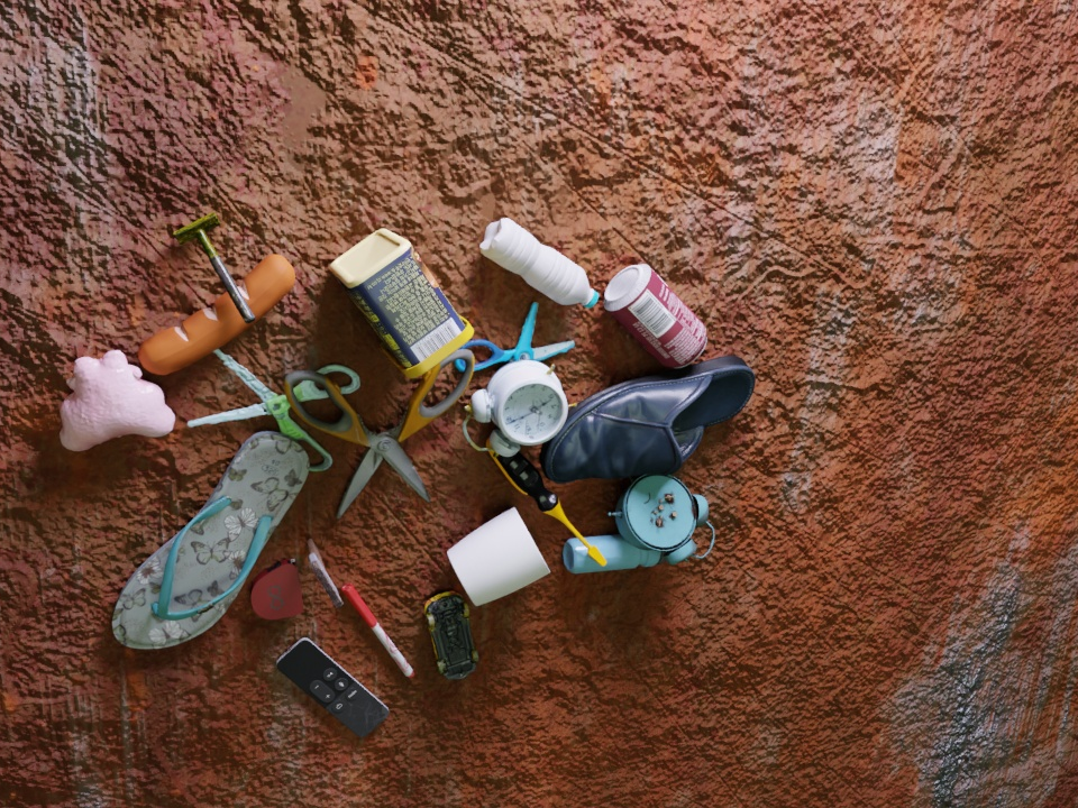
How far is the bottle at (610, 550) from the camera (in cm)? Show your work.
Opposite edges: (563, 562), (662, 553)
Actual span across the line of sight: about 11.5 cm
Span in the image = sqrt((662 - 563)^2 + (562 - 553)^2) = 99 px
Focal length: about 1030 px
Depth = focal length * actual span / span in the image = 1030 * 11.5 / 99 = 119.6 cm
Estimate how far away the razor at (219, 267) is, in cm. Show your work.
Opposite edges: (178, 228), (255, 320)
Actual span across the line of sight: about 10.9 cm
Span in the image = sqrt((255 - 178)^2 + (320 - 228)^2) = 120 px
Depth = focal length * actual span / span in the image = 1030 * 10.9 / 120 = 93.6 cm
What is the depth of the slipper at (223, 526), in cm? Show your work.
Opposite edges: (301, 444), (128, 648)
Actual span across the line of sight: about 26.4 cm
Span in the image = sqrt((301 - 128)^2 + (648 - 444)^2) = 267 px
Depth = focal length * actual span / span in the image = 1030 * 26.4 / 267 = 101.8 cm
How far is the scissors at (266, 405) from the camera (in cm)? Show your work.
Opposite edges: (192, 419), (327, 469)
Actual span across the line of sight: about 14.2 cm
Span in the image = sqrt((327 - 192)^2 + (469 - 419)^2) = 144 px
Depth = focal length * actual span / span in the image = 1030 * 14.2 / 144 = 101.6 cm
